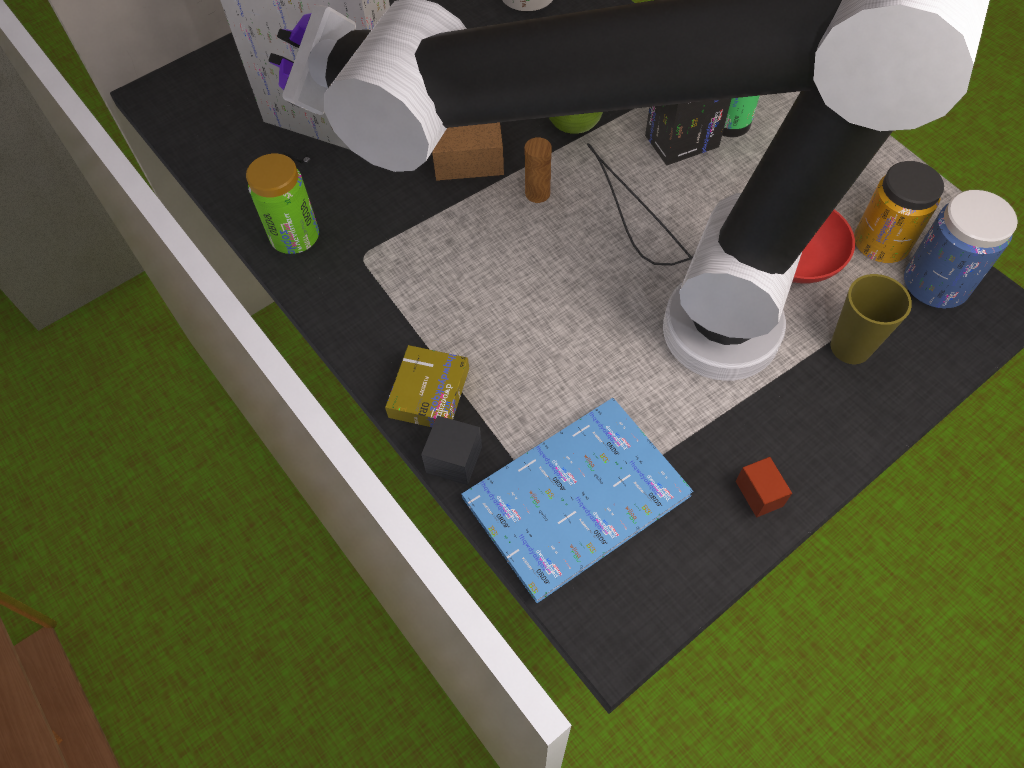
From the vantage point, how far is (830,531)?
1.557 meters

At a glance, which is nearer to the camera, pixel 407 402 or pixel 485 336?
pixel 407 402

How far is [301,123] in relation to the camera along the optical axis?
119.8 centimetres

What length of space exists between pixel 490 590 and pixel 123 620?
636mm

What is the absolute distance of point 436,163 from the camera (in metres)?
1.142

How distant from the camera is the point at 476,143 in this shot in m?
1.131

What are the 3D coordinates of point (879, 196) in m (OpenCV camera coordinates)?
(0.430, -0.219, 1.017)

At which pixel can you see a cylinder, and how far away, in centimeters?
[537, 170], 109.2 centimeters

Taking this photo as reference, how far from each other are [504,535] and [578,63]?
468mm

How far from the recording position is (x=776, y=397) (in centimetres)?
99.7

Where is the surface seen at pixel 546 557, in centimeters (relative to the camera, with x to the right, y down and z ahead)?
(3.5, 17.8, 89.3)

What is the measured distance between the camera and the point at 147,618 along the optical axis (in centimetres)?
150.6

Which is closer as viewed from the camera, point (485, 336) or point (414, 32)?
point (414, 32)

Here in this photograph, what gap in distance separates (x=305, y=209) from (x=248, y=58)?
0.777 ft

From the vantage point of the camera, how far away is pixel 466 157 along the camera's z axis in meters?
1.138

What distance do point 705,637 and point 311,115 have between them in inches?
40.70

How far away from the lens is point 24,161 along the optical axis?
1.525m

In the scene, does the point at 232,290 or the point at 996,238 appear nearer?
the point at 996,238
